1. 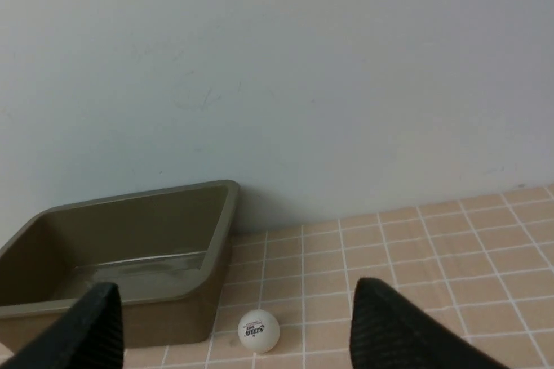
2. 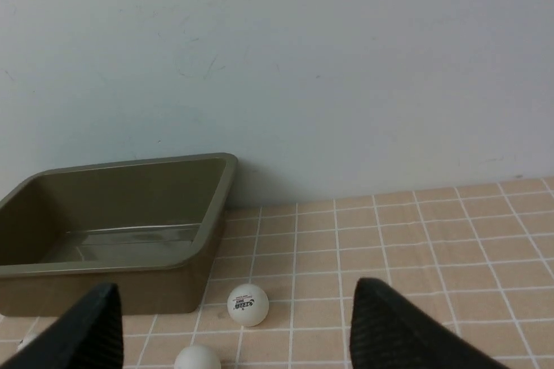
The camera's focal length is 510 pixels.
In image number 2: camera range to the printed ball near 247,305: 48.1 cm.
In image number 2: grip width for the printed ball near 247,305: 4.0 cm.
